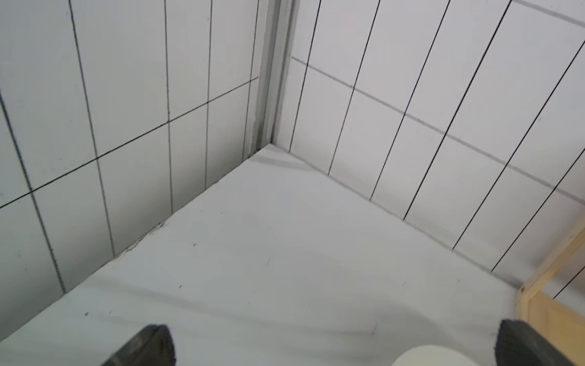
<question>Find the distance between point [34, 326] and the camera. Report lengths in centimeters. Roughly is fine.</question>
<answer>34</answer>
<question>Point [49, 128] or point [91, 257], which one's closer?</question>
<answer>point [49, 128]</answer>
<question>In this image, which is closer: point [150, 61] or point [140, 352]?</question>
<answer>point [140, 352]</answer>
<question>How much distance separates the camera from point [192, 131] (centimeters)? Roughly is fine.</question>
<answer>46</answer>
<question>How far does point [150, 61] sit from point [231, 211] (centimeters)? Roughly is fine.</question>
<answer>20</answer>
